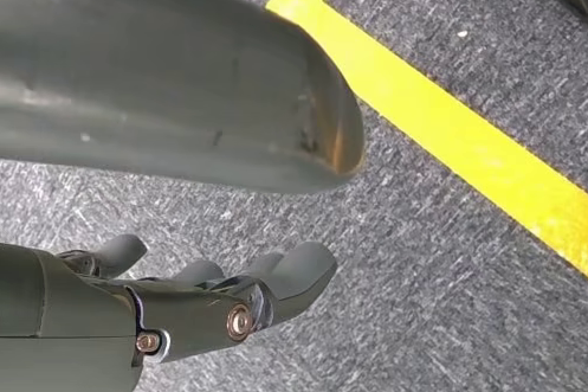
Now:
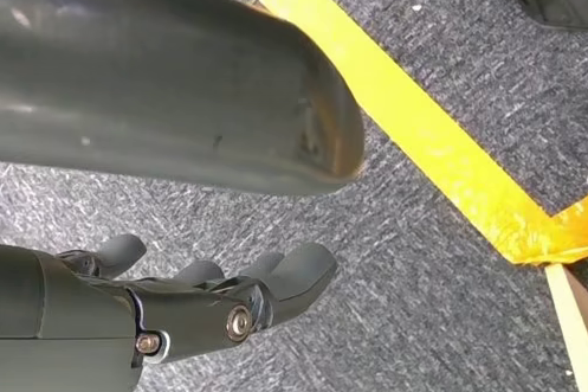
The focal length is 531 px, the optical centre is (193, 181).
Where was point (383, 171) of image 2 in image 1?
[449, 206]
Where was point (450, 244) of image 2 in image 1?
[536, 279]
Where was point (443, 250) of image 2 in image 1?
[529, 286]
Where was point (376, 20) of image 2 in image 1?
[420, 52]
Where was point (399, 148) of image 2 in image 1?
[463, 180]
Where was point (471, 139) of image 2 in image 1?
[543, 162]
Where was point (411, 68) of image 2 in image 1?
[464, 95]
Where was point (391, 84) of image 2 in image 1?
[444, 114]
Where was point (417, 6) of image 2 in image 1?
[462, 32]
